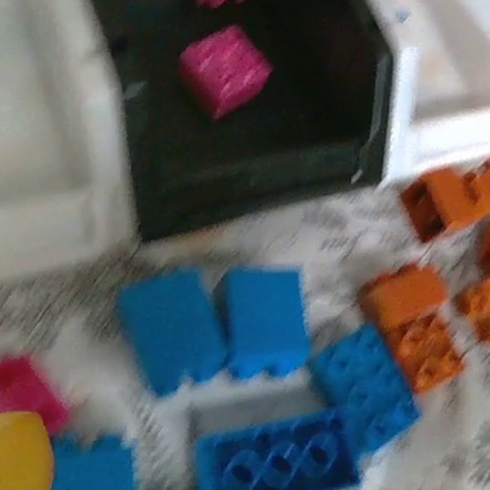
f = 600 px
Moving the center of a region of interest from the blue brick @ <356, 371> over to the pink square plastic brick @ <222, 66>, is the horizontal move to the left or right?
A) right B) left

B) left

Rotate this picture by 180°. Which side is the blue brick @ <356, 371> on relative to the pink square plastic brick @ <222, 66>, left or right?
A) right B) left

B) left

